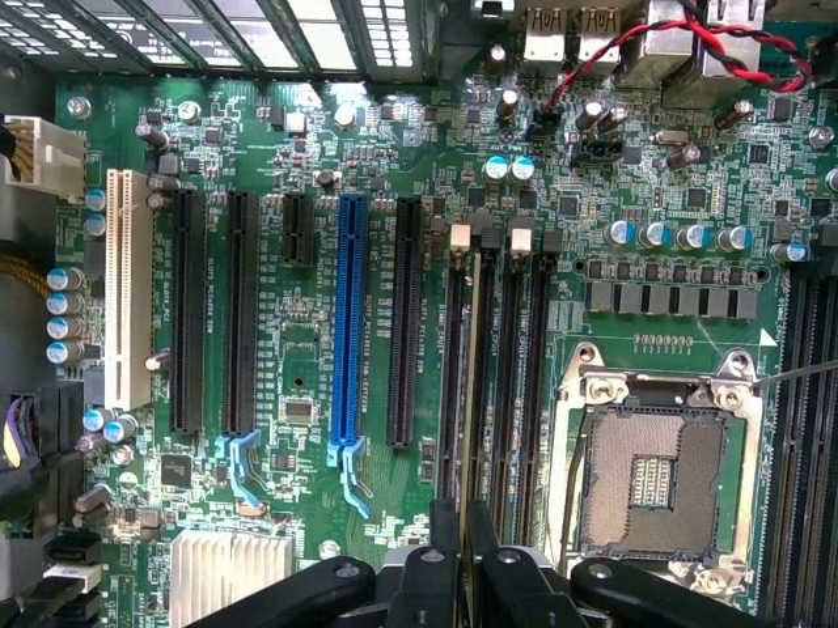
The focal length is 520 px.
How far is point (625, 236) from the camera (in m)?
0.18
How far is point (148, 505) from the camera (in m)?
0.20
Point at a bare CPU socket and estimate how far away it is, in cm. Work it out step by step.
Position in the image: (655, 478)
Opposite edges: (651, 559), (661, 407)
Apparent size = sqrt((661 - 651)**2 + (559 - 407)**2) = 152 px
True size ~ 5.9 cm
Depth = focal length * true size / apparent size = 520 * 5.9 / 152 = 20.2 cm
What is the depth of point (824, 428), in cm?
19.0
